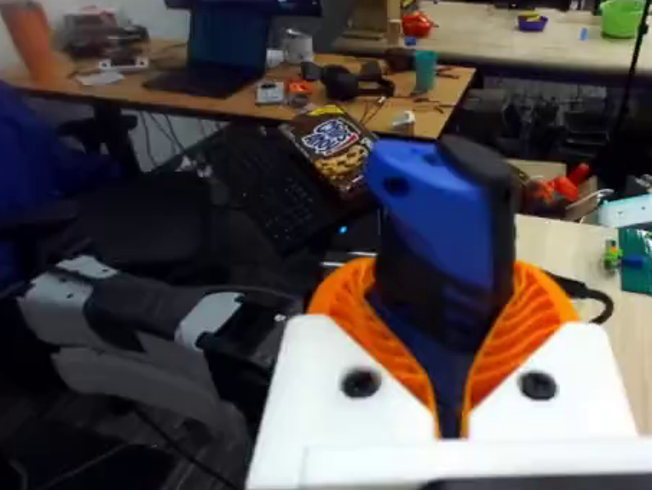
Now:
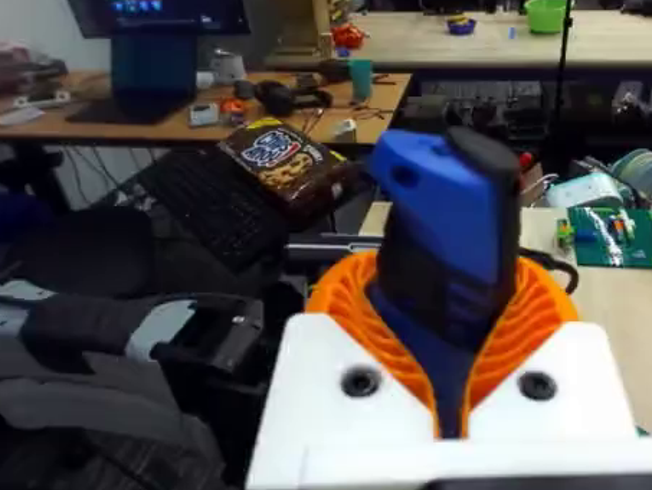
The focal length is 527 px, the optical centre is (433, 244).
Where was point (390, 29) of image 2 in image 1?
[460, 20]
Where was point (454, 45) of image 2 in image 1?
[522, 42]
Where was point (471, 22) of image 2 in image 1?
[542, 19]
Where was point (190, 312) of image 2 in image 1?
[237, 305]
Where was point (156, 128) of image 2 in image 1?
[224, 102]
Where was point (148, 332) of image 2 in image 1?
[197, 320]
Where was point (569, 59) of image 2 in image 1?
[639, 67]
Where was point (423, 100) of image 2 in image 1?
[485, 94]
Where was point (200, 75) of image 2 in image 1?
[271, 53]
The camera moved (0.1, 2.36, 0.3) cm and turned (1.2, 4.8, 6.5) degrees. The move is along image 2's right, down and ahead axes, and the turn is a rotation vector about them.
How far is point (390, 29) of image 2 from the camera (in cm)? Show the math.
Same point in image 1: (460, 20)
Lens distortion: small
With the camera's turn undone = (460, 20) rotated by (-1.2, -4.8, -6.5) degrees = (391, 34)
Shift in y = 34 - 29 = 5 px, too small to triangulate
Depth by eye ~ 246.3 cm
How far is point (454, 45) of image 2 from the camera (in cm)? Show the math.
Same point in image 1: (522, 42)
Lens distortion: small
With the camera's turn undone = (522, 42) rotated by (-1.2, -4.8, -6.5) degrees = (454, 50)
Shift in y = 50 - 45 = 5 px, too small to triangulate
Depth by eye ~ 220.6 cm
